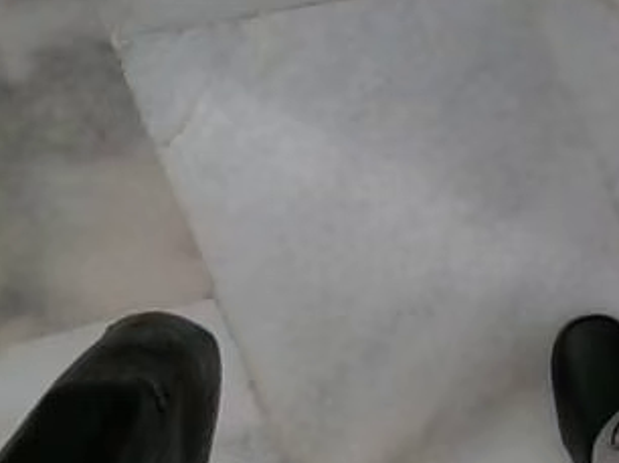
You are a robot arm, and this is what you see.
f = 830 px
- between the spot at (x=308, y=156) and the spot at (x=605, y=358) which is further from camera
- the spot at (x=308, y=156)
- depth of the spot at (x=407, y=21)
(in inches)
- 25.9 inches
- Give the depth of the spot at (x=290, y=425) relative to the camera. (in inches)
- 26.0 inches
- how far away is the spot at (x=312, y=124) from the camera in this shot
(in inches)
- 26.4 inches
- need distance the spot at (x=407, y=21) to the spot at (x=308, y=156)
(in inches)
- 5.2 inches
